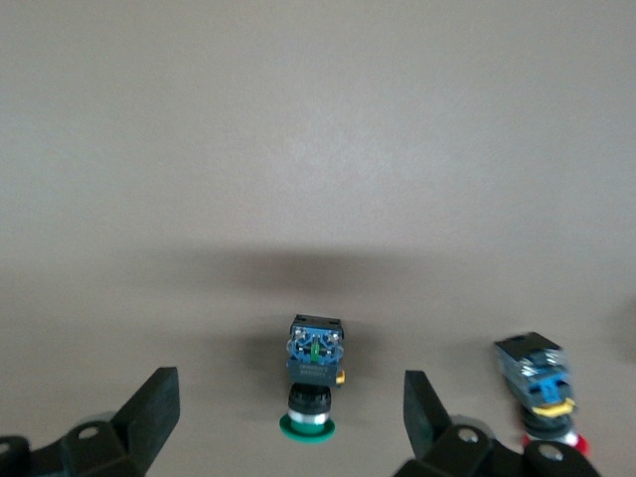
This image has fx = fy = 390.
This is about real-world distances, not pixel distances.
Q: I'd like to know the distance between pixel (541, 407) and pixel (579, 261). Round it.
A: 4 inches.
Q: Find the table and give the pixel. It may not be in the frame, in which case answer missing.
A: (318, 150)
